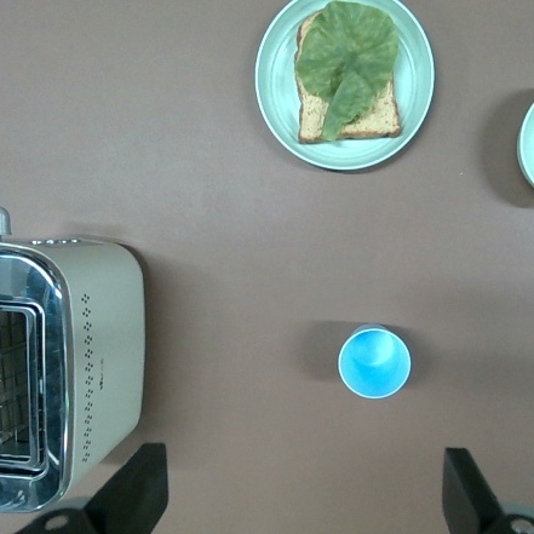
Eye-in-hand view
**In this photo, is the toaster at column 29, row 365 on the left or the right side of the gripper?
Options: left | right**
left

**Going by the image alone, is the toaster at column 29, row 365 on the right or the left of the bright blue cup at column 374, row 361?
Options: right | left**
left

